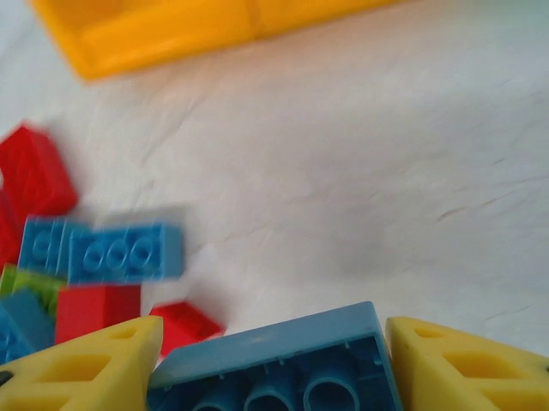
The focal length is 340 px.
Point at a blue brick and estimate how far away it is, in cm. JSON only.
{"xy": [324, 361], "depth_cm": 7.4}
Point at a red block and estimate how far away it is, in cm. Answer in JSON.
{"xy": [92, 308], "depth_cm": 17.9}
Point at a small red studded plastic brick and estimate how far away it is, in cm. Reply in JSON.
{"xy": [39, 187], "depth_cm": 21.5}
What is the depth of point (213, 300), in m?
0.195
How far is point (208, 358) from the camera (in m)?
0.079
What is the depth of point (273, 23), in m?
0.180
